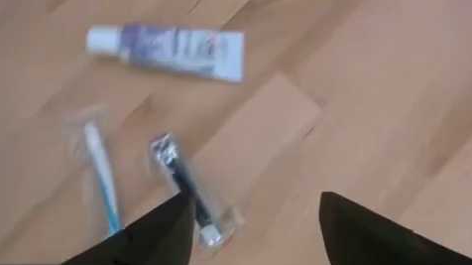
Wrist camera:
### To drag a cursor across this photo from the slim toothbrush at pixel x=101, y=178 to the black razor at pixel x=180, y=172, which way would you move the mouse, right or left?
right

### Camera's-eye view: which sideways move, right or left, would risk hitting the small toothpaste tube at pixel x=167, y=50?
left

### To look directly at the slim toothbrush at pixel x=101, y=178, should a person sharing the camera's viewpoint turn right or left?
left

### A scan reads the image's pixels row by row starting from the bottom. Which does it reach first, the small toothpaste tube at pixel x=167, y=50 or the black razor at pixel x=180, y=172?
the black razor

